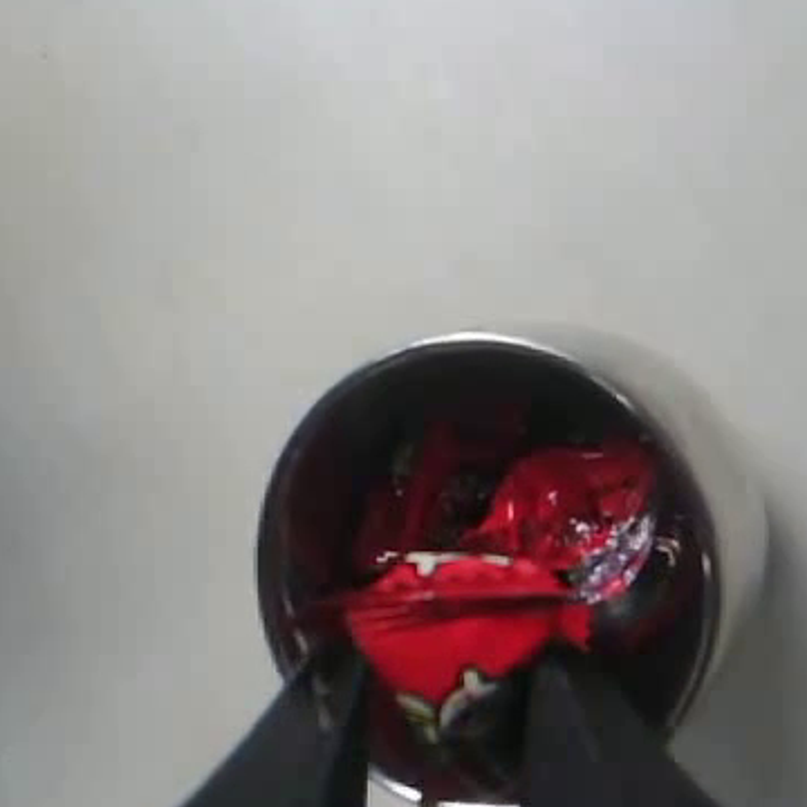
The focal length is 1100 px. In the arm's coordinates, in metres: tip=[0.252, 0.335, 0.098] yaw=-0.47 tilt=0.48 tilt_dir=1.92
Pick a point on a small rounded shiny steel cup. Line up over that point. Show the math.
Small rounded shiny steel cup: at (601, 375)
Where the gripper would land: (452, 721)
Error right in the image: about 0.010 m
Error up in the image: about 0.039 m
Image right, in the arm's axes = (cos(yaw), sin(yaw)) = (cos(-0.47), sin(-0.47)) = (0.892, -0.453)
Image up, in the arm's axes = (-sin(yaw), cos(yaw)) = (0.453, 0.892)
Move = error right * image right + error up * image up = 0.010 * (0.892, -0.453) + 0.039 * (0.453, 0.892) = (0.027, 0.030) m
New position = tip + move = (0.252, 0.335) + (0.027, 0.030) = (0.279, 0.365) m
Distance to move = sqrt(0.027^2 + 0.030^2) = 0.040 m
Lined up before the move (within 0.02 m)? 0.040 >= 0.02, so no
